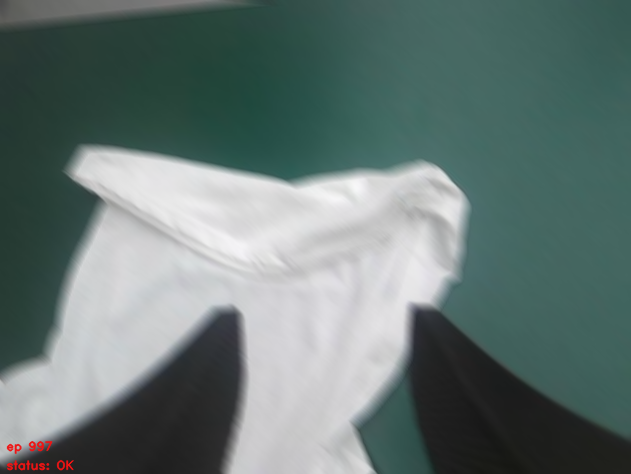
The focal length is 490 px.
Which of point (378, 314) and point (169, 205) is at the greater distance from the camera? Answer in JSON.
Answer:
{"answer": "point (169, 205)"}
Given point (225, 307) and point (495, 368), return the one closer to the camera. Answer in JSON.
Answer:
{"answer": "point (495, 368)"}
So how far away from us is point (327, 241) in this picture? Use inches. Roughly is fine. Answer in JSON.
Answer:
{"answer_in": 18}
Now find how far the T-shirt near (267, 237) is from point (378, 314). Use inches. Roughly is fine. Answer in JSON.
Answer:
{"answer_in": 5}
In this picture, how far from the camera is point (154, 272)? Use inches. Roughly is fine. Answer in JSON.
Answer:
{"answer_in": 19}
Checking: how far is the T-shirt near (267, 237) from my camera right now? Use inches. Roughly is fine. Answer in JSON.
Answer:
{"answer_in": 19}
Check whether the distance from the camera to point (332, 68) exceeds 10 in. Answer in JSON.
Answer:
{"answer": true}
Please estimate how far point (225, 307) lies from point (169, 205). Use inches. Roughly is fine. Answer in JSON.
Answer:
{"answer_in": 5}
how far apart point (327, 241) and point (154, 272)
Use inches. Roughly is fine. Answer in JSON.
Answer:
{"answer_in": 7}
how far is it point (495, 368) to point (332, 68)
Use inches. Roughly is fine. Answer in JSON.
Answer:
{"answer_in": 19}
